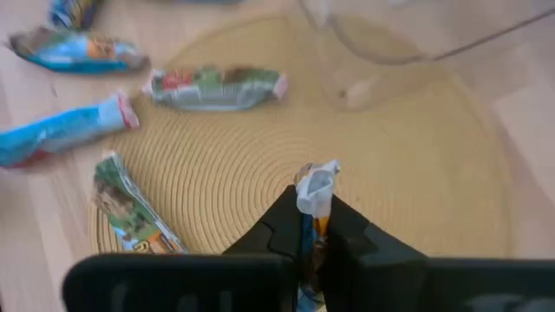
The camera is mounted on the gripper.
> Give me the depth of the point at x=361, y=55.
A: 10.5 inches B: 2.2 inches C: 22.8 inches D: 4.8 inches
A
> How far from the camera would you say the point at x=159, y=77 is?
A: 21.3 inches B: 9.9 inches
B
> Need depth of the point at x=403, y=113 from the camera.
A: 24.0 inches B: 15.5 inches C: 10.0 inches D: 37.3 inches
C
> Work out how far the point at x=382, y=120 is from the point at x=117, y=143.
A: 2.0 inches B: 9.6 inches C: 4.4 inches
B
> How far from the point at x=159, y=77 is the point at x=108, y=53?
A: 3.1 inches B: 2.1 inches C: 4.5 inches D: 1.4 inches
B
